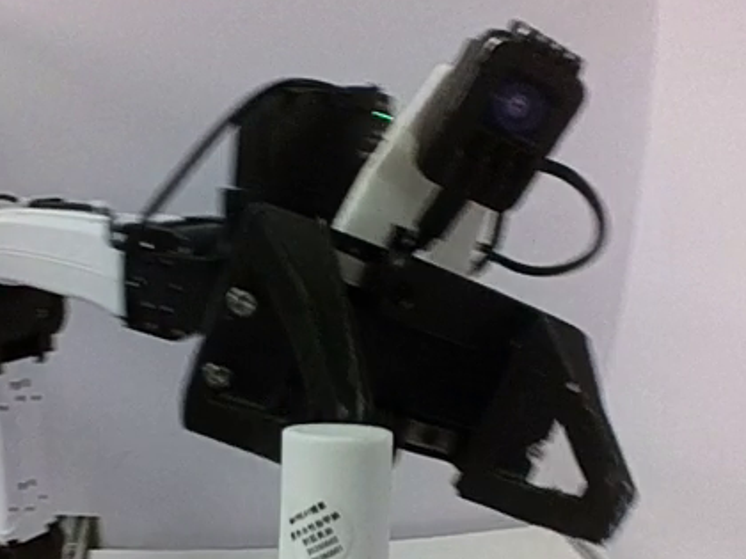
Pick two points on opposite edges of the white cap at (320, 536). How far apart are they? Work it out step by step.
True span ≈ 1.5 cm
Edges: (281, 535), (387, 538)
Span in the image = √((387 − 281)² + (538 − 535)²) = 106 px
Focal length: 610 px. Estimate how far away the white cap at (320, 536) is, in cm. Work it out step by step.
Depth = focal length × true span ÷ span in the image = 610 × 1.5 ÷ 106 = 8.6 cm
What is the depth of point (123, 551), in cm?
77.5
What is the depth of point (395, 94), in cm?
69.1
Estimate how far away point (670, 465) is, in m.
0.738
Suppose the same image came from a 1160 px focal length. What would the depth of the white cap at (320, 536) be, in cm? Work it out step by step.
Depth = focal length × true span ÷ span in the image = 1160 × 1.5 ÷ 106 = 16.4 cm
